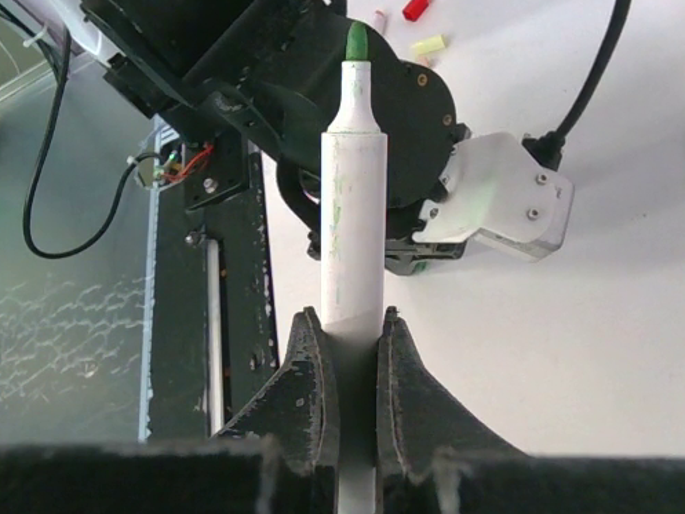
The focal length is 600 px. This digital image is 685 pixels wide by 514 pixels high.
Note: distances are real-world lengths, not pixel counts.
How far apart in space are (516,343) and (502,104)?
203mm

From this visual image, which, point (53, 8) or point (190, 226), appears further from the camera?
point (53, 8)

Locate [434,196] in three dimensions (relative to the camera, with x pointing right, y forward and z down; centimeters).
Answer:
(4.8, 30.5, -3.1)

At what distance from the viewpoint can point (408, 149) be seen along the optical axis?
0.738 ft

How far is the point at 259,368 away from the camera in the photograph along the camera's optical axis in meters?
0.460

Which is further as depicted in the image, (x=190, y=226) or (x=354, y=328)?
(x=190, y=226)

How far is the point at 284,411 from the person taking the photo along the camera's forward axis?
0.088 metres

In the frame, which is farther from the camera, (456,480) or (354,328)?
(354,328)

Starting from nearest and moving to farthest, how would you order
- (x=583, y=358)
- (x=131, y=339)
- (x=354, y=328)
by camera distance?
(x=354, y=328) < (x=583, y=358) < (x=131, y=339)

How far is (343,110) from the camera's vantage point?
0.375 ft

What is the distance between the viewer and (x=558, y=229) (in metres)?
0.281

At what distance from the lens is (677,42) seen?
16.72 inches

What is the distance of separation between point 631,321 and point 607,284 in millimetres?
28

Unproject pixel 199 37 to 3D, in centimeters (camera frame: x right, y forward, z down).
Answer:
(-5.6, 23.6, -8.6)

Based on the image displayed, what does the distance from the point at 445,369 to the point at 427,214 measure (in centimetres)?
12.8

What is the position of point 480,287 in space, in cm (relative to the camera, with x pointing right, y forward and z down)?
(9.5, 40.6, 2.1)

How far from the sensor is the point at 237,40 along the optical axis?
0.801ft

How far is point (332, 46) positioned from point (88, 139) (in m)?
0.607

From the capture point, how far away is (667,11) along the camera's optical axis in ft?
1.450

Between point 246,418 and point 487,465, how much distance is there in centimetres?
5.7

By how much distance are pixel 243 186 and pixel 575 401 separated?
0.350 m

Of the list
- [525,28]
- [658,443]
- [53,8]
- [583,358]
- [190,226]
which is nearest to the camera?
[658,443]

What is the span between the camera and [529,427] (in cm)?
34.9
